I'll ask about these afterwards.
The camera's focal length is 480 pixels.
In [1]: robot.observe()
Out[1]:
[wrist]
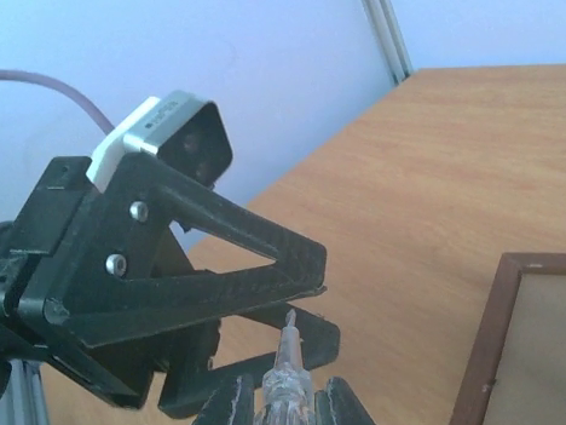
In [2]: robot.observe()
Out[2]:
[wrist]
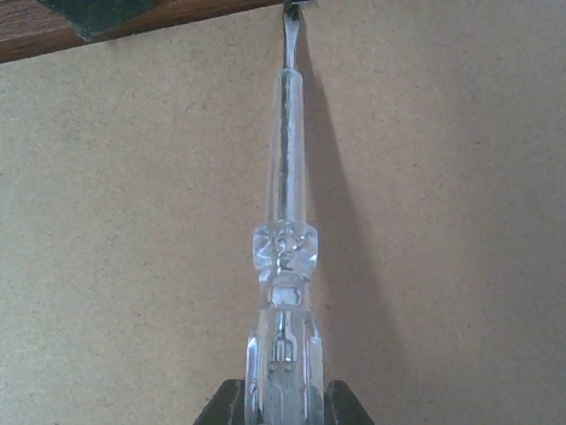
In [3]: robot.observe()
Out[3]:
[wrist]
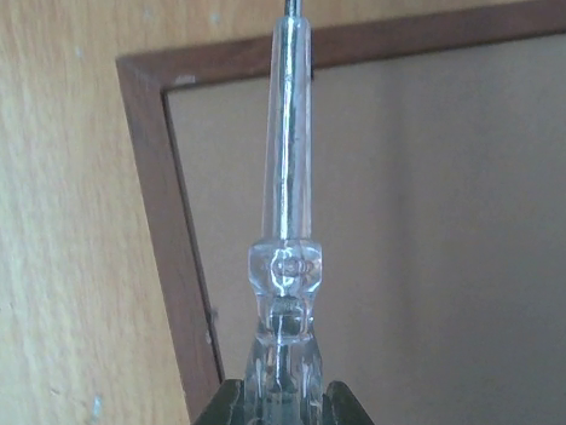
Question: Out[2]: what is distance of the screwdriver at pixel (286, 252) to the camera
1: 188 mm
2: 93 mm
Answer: 2

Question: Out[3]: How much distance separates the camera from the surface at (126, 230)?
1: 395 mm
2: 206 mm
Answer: 2

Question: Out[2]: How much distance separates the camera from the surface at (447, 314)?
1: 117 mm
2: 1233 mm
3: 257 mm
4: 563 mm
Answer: 1

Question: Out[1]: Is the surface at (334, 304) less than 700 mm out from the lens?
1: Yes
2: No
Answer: 1

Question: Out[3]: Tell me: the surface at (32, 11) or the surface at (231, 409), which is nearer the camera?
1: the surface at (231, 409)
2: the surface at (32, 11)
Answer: 1

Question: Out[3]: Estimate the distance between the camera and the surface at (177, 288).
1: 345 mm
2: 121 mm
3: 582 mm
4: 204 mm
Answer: 4

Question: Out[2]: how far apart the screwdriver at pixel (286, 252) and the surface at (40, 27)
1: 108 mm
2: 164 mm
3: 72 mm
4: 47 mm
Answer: 3

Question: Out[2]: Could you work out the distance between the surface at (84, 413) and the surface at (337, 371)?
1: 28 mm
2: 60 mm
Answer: 2

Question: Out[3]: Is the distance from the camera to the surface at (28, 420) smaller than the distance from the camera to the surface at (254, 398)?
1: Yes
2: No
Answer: 2

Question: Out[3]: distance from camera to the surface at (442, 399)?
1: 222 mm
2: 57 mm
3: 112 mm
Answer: 1

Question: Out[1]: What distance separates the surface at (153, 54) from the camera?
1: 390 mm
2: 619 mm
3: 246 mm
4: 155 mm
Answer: 2

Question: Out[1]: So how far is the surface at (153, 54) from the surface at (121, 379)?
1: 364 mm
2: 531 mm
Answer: 2

